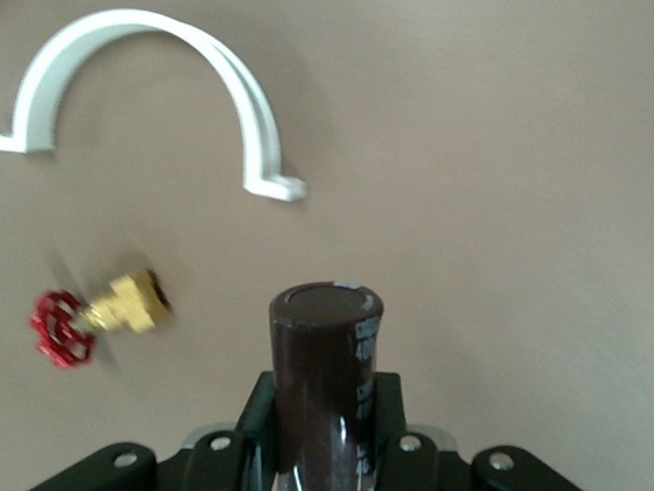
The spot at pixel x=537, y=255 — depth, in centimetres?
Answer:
The spot at pixel x=537, y=255 sits about 29.2 cm away.
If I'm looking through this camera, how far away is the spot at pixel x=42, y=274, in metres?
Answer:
It's roughly 0.383 m from the lens.
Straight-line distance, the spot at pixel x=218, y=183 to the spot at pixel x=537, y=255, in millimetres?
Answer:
I'd say 195 mm.
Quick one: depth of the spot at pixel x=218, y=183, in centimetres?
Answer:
33.2 cm from the camera.
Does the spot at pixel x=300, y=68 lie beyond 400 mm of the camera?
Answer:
nope
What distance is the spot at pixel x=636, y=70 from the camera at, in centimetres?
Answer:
25.7 cm or so.
